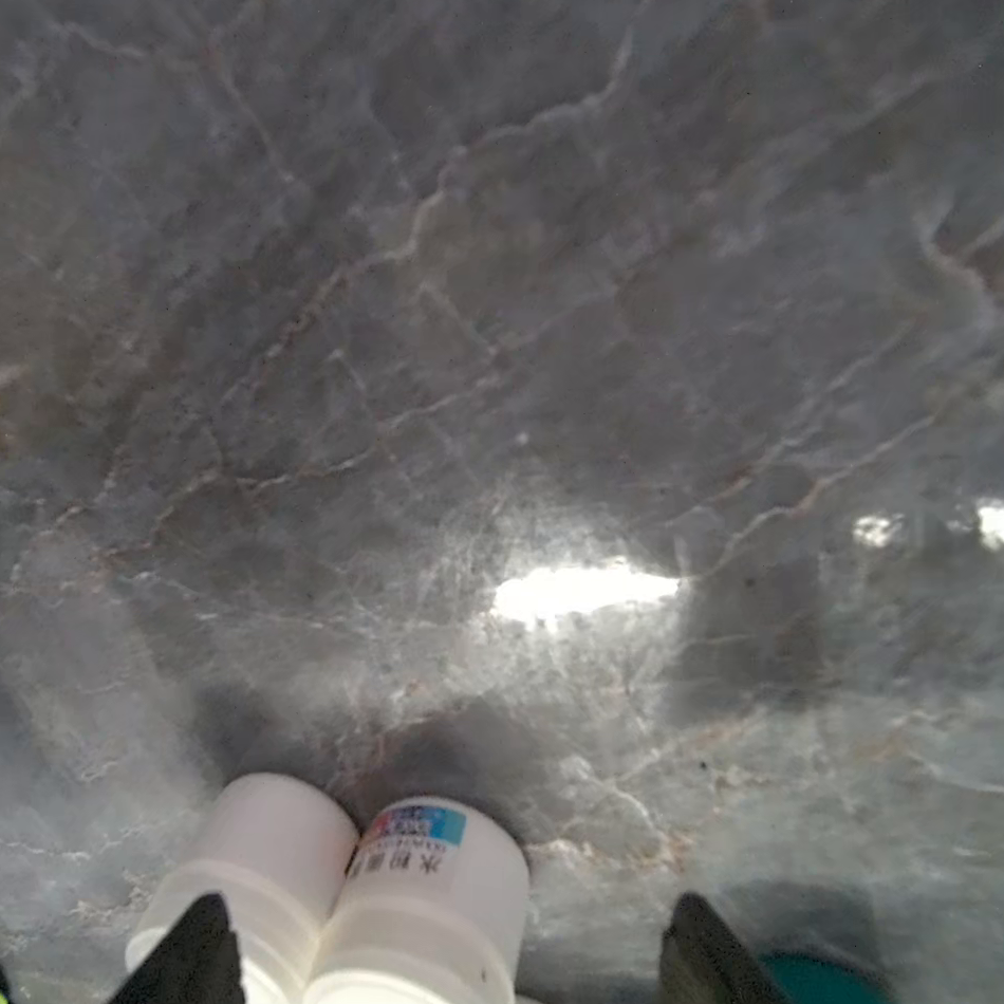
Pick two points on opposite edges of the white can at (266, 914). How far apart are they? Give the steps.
Real size ≈ 2.9 cm
Opposite edges: (180, 864), (317, 943)
Apparent size = √((317 - 180)² + (943 - 864)²) = 158 px
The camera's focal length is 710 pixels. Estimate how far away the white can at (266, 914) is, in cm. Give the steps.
Distance from the camera = focal length · real size / apparent size = 710 · 2.9 / 158 = 13.0 cm
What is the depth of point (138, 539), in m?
0.124
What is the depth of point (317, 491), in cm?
11.0
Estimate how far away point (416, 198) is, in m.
0.086
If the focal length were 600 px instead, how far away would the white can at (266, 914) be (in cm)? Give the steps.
Distance from the camera = focal length · real size / apparent size = 600 · 2.9 / 158 = 11.0 cm
